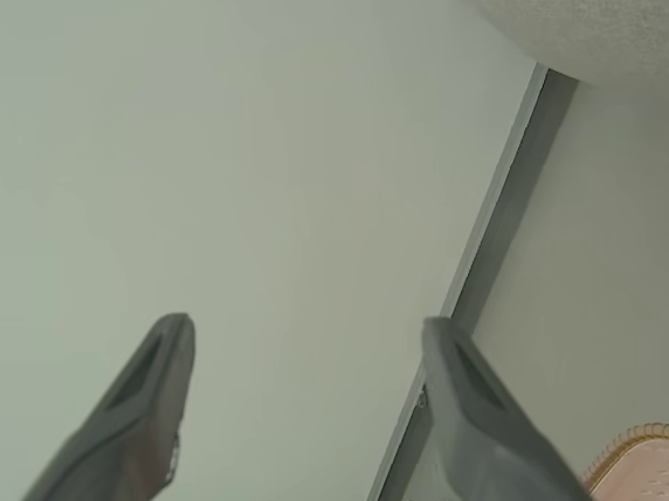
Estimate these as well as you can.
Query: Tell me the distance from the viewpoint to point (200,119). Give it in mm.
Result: 710 mm
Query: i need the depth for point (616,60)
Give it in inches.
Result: 12.7 in
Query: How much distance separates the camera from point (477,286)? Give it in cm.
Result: 92.3 cm
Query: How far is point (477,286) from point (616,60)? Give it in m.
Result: 0.626 m
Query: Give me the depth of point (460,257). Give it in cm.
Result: 85.5 cm
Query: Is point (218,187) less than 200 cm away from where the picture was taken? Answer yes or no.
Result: yes
